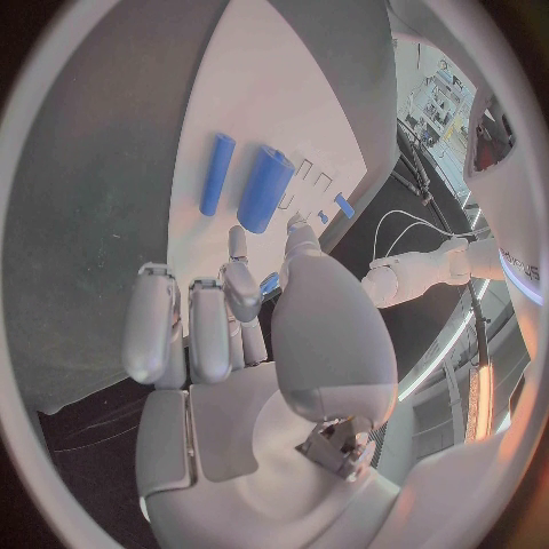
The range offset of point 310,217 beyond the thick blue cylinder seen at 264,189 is 0.15 m.
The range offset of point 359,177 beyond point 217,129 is 0.22 m.
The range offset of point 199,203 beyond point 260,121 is 0.02 m.
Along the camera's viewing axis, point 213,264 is 0.19 m out.
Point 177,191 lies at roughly 0.10 m from the camera.
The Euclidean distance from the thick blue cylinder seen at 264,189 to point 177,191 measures 0.07 m.
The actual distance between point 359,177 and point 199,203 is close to 0.36 m.
